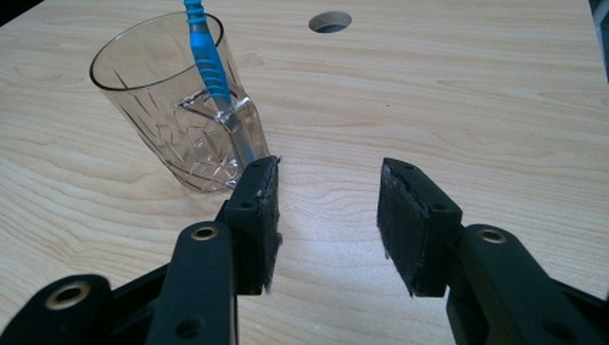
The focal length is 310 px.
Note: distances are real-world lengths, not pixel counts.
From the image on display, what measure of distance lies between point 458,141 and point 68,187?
1.039 feet

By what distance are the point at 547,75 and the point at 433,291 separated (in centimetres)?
27.0

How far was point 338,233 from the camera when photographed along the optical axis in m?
0.199

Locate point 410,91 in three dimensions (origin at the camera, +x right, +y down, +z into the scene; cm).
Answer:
(9.2, -7.0, 26.9)

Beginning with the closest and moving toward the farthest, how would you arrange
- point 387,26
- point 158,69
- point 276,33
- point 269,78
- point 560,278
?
point 560,278, point 158,69, point 269,78, point 387,26, point 276,33

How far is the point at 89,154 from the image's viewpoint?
0.929ft

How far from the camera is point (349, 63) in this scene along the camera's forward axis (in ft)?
1.003

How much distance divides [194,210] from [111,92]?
0.099m

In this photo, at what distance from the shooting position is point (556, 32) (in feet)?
0.946

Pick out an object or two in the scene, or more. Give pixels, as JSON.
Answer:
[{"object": "glass", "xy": [168, 117]}]

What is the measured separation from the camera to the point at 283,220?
8.29 inches

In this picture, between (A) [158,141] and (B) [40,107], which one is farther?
(B) [40,107]

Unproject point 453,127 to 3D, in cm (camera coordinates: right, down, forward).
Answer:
(11.4, -3.4, 23.8)

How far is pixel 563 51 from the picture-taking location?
0.892 ft

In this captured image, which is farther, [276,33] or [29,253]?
[276,33]

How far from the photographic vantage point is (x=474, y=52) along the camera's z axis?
0.945 feet

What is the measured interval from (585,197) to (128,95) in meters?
0.267

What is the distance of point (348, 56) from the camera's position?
1.026 ft
